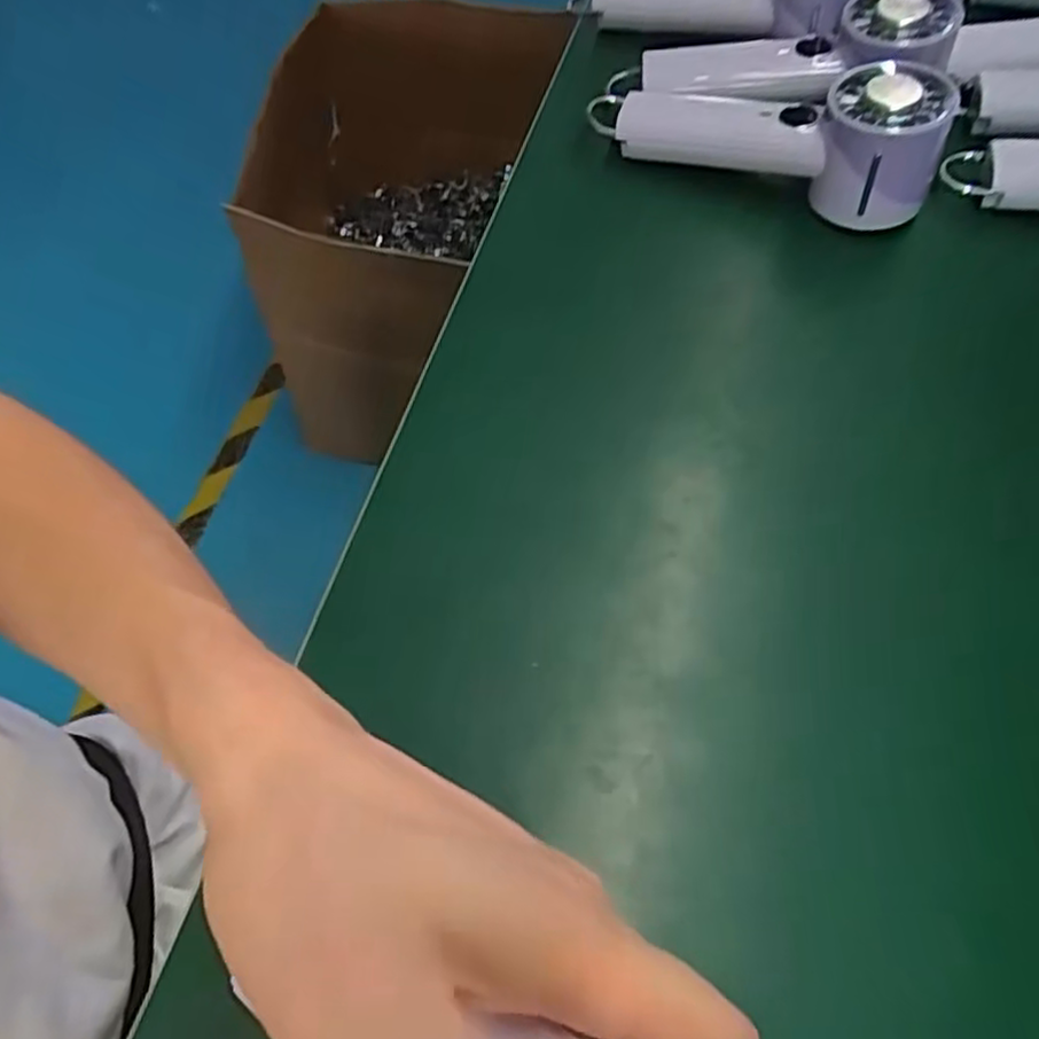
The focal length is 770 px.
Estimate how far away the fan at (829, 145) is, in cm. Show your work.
Opposite edges: (599, 134), (959, 91)
Physical size ≈ 21.3 cm
Size in pixels = √((959 - 599)² + (134 - 91)²) = 363 px
Distance from the camera = focal length · physical size / size in pixels = 770 · 21.3 / 363 = 45.2 cm
